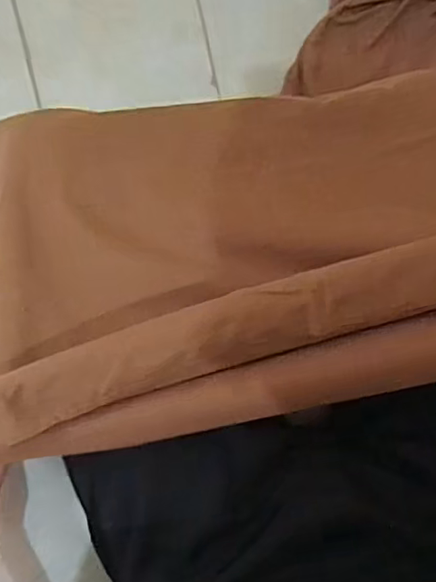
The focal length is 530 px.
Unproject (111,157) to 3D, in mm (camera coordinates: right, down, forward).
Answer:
(-76, -93, 422)

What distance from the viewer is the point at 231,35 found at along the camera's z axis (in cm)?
100.0

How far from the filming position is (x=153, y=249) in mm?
389

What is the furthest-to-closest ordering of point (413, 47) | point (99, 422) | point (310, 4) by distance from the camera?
point (310, 4) → point (413, 47) → point (99, 422)

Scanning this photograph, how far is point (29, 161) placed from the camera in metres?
0.43

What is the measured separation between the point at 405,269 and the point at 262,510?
0.609ft

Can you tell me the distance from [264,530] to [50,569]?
0.20 meters

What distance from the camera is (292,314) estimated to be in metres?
0.30

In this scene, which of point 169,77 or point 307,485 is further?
point 169,77

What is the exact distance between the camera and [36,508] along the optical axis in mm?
428

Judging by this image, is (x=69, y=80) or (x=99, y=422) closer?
(x=99, y=422)

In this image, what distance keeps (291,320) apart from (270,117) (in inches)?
7.99

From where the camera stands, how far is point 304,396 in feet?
1.06

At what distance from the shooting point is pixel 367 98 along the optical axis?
0.44 metres

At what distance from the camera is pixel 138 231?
396 millimetres

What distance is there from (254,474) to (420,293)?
162mm

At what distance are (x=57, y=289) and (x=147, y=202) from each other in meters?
0.09

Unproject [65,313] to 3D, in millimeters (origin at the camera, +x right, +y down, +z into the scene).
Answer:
(-100, 18, 371)

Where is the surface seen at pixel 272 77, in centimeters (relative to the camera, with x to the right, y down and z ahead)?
(9.7, -35.0, 96.4)

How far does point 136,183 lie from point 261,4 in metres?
0.71

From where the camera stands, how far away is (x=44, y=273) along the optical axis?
385 mm

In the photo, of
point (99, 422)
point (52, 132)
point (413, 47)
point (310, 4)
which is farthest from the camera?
point (310, 4)

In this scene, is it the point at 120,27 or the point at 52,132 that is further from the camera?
the point at 120,27
